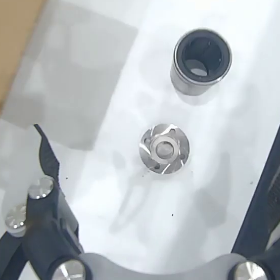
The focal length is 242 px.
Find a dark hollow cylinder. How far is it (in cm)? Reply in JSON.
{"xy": [201, 57], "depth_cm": 25.4}
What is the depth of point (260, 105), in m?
0.278
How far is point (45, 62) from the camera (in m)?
0.277
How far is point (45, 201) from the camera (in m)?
0.081
